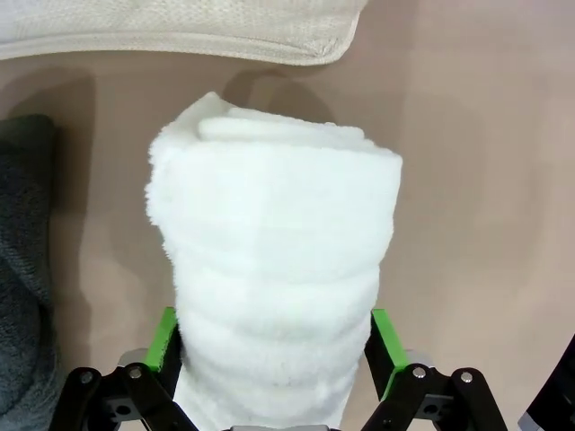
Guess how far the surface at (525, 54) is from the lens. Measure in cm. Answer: Approximately 13.5 centimetres
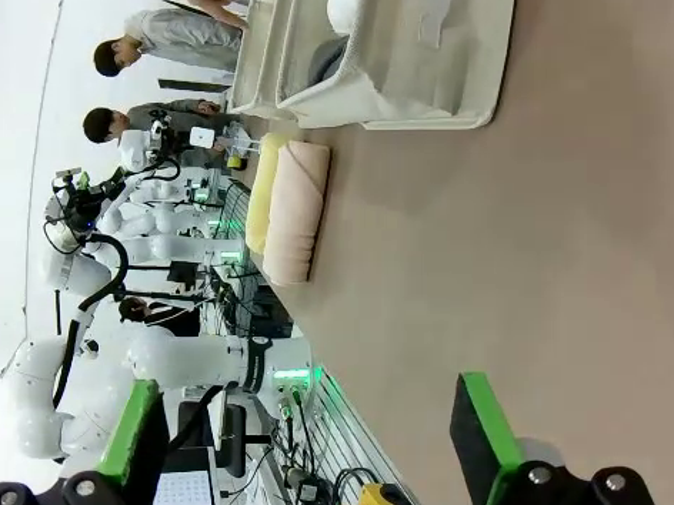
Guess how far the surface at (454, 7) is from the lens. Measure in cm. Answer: Approximately 37.9 centimetres
